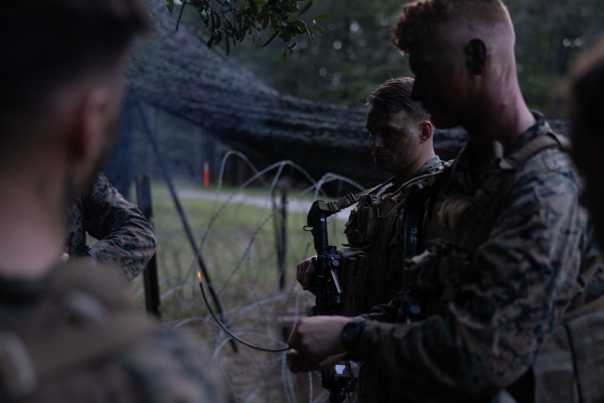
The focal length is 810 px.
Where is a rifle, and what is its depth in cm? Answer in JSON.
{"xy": [412, 249], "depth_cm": 152.4}
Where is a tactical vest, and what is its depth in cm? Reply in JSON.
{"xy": [465, 223], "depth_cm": 139.7}
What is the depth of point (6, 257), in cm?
107.9
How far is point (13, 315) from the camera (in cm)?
105.3
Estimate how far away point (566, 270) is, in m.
1.291
